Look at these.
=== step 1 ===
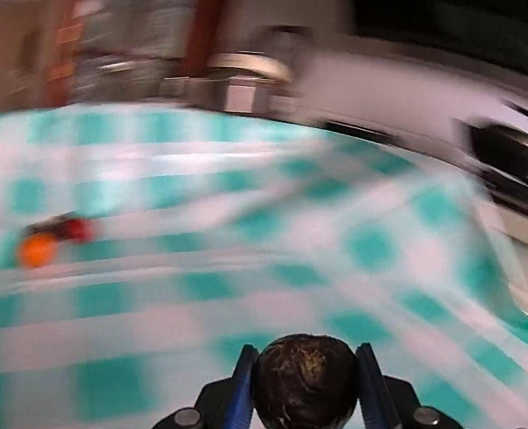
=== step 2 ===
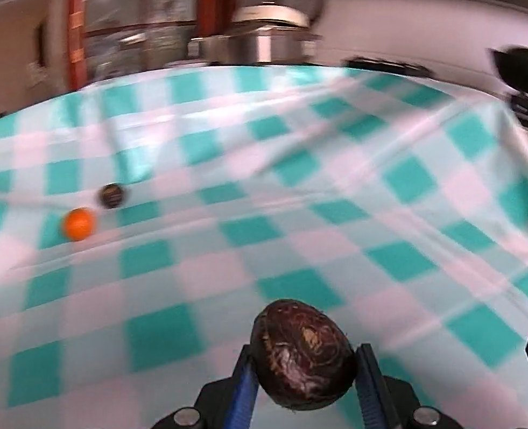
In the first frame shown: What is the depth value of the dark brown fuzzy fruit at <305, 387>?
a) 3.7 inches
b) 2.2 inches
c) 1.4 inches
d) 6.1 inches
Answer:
a) 3.7 inches
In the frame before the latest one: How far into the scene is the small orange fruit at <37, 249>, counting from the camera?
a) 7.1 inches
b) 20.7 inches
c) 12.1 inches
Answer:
c) 12.1 inches
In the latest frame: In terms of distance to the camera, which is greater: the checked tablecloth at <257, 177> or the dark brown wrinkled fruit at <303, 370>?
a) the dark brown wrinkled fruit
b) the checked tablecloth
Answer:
b) the checked tablecloth
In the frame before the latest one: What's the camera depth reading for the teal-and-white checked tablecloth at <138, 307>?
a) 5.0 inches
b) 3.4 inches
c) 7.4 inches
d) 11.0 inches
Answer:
d) 11.0 inches
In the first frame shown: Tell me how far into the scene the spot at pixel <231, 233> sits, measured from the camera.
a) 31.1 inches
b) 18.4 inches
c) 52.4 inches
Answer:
b) 18.4 inches
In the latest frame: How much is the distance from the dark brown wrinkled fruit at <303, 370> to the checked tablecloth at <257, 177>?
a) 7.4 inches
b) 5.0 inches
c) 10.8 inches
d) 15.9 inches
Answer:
d) 15.9 inches
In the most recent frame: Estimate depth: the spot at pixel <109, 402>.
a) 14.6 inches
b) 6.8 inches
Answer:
b) 6.8 inches
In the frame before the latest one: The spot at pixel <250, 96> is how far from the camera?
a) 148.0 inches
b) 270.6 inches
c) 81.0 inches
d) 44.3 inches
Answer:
d) 44.3 inches
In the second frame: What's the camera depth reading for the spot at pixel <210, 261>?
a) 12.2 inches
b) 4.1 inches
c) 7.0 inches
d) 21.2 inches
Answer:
a) 12.2 inches
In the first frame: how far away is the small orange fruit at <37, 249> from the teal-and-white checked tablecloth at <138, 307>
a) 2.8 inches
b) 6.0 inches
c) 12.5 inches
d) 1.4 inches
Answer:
b) 6.0 inches
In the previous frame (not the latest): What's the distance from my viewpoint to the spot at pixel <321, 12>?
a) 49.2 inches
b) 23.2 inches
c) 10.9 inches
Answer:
a) 49.2 inches
